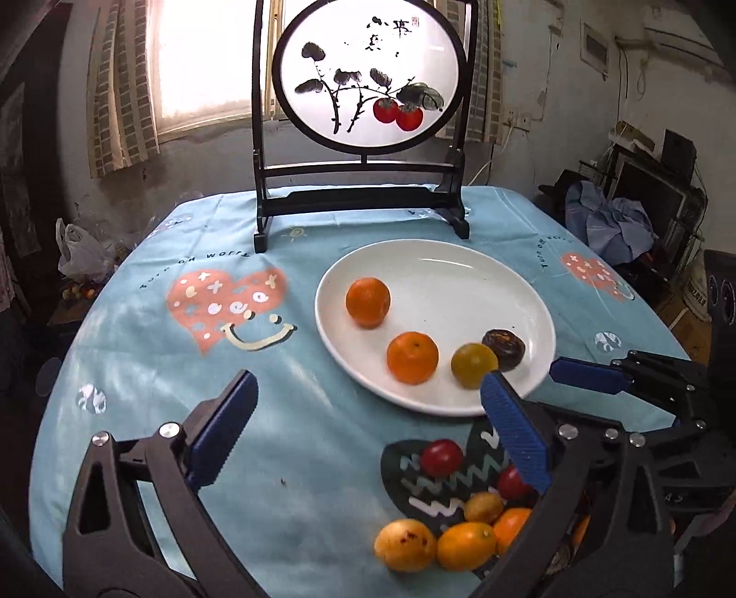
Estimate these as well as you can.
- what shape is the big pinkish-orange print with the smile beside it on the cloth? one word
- Heart
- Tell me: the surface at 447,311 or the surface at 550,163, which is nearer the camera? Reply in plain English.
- It looks like the surface at 447,311 is nearer.
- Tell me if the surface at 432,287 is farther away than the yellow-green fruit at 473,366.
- Yes.
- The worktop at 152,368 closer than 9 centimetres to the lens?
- No.
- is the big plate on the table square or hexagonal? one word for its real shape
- Oval
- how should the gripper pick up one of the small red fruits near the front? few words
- Gently, with light grip force
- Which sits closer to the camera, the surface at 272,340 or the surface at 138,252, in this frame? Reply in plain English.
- It's the surface at 272,340.
